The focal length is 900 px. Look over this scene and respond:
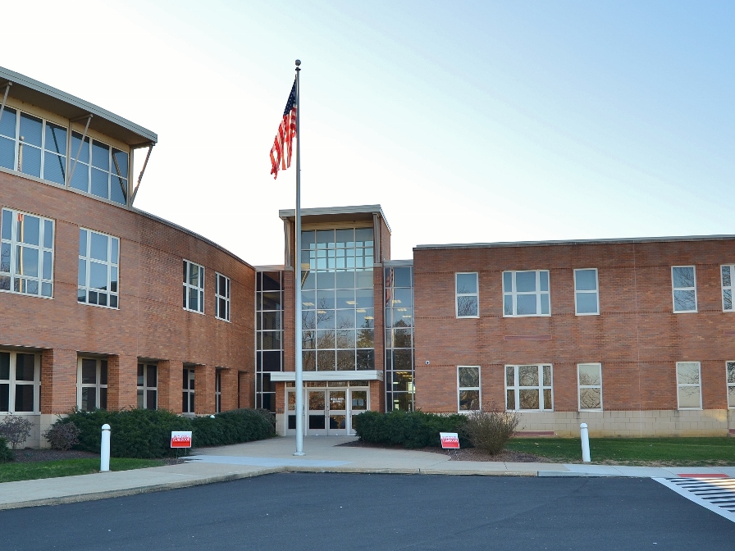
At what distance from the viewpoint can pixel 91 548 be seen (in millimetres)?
10566

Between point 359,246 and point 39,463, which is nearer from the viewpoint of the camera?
point 39,463

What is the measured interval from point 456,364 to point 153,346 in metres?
11.7

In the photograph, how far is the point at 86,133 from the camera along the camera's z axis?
92.8 feet

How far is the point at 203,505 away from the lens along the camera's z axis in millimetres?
14508

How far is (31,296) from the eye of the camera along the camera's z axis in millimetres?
25467

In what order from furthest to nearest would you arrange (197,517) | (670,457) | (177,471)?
(670,457) → (177,471) → (197,517)

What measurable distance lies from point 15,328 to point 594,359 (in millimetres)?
20881

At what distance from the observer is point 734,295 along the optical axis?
34510 mm

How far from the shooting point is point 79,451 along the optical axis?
81.8 feet

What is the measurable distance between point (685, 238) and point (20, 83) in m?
24.1

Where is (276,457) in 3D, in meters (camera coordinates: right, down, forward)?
(-2.46, 4.90, 24.06)

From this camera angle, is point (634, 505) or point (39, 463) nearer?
point (634, 505)

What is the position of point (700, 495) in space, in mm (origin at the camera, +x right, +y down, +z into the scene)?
(5897, 3900, 16151)

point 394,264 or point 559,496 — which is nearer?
point 559,496

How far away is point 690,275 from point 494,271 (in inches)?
290

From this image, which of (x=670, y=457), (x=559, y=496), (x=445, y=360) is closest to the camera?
(x=559, y=496)

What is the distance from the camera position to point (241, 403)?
39032 mm

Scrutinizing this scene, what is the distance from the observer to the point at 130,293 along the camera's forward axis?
1152 inches

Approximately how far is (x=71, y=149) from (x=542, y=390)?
63.0 feet

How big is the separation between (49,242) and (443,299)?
15328 mm

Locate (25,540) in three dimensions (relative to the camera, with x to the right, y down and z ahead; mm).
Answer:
(-4235, 3291, 10982)

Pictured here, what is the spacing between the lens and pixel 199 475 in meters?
18.5
